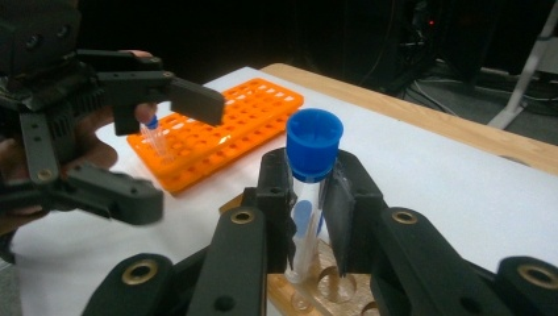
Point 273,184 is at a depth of 7.6 cm.
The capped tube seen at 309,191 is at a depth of 8.4 cm.
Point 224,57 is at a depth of 133.9 cm.
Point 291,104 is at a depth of 42.6 cm.
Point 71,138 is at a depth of 16.5 cm.
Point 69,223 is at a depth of 34.9 cm.
